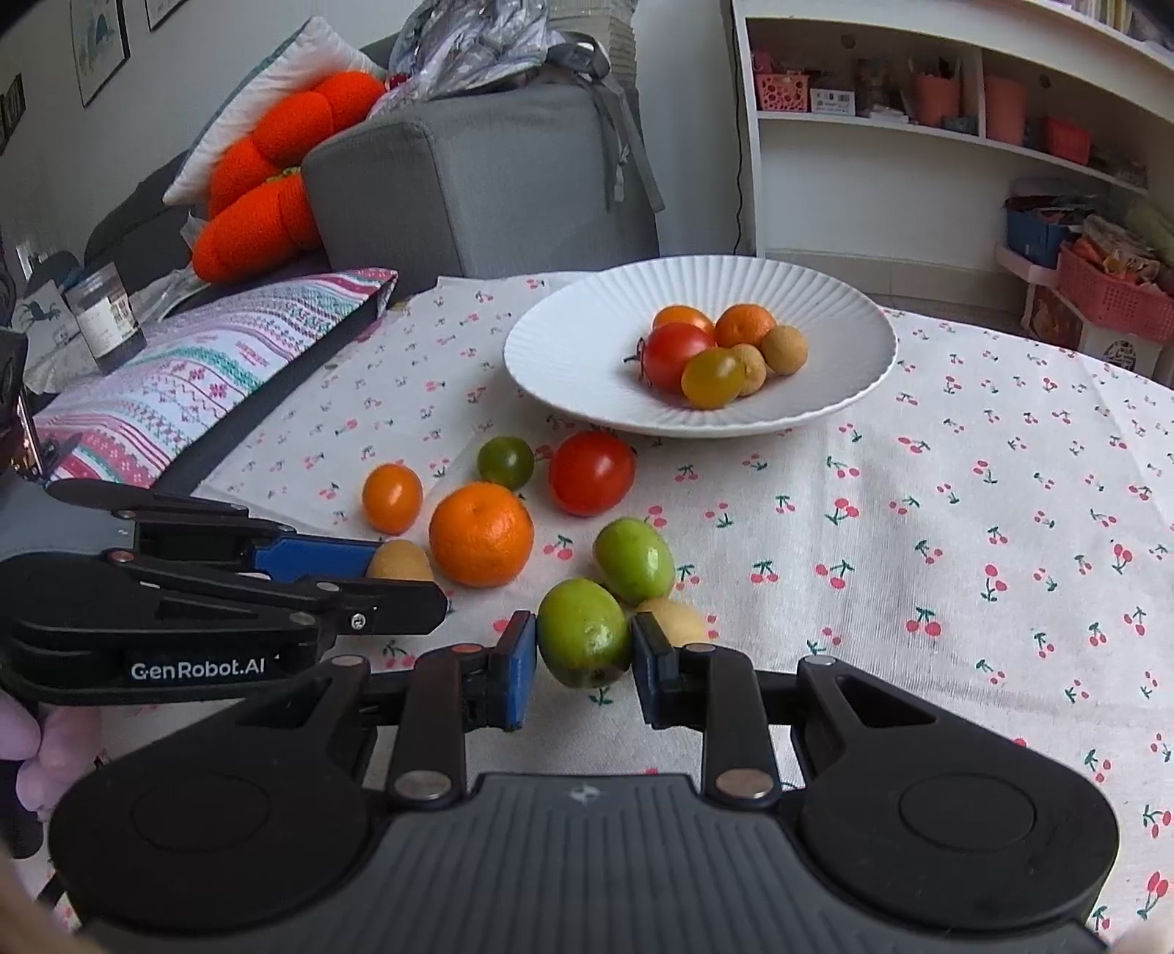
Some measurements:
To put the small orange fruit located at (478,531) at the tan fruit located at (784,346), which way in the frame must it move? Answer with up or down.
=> up
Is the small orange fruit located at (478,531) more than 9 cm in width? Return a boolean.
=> false
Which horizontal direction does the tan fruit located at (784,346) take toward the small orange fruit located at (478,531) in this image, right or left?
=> left
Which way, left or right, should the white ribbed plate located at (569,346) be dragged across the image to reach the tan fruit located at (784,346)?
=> right
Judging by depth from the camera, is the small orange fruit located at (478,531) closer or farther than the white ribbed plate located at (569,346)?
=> closer
